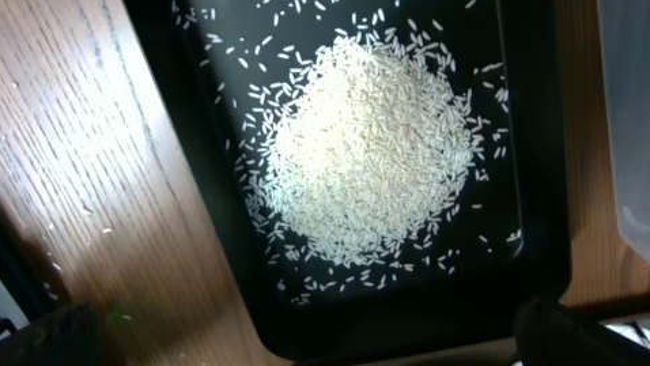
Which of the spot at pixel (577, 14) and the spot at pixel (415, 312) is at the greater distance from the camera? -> The spot at pixel (415, 312), by depth.
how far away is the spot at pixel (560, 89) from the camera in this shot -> Maybe 244 mm.
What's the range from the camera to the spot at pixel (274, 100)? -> Roughly 249 mm from the viewpoint.
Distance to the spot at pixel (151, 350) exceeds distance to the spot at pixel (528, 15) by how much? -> Close to 103 mm.
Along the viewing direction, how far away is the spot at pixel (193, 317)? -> The depth is 321 mm.
